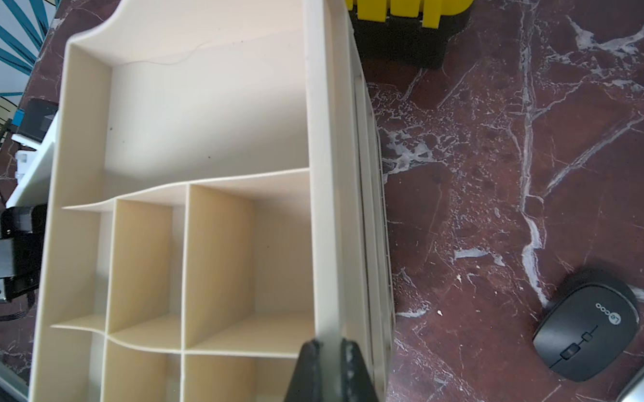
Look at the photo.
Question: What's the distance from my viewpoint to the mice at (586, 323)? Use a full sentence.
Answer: The mice at (586, 323) sits 0.297 m from the camera.

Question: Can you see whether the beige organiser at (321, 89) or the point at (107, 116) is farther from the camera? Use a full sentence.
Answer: Comparing the point at (107, 116) and the beige organiser at (321, 89), the more distant object is the point at (107, 116).

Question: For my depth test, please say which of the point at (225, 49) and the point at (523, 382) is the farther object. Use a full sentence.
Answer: Of the point at (225, 49) and the point at (523, 382), the camera is farther from the point at (523, 382).

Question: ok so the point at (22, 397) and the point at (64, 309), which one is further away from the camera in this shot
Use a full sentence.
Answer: Between the point at (64, 309) and the point at (22, 397), the one that lies farther from the camera is the point at (22, 397).

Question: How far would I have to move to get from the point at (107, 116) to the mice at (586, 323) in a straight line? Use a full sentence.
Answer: The distance of the point at (107, 116) from the mice at (586, 323) is about 0.408 m.

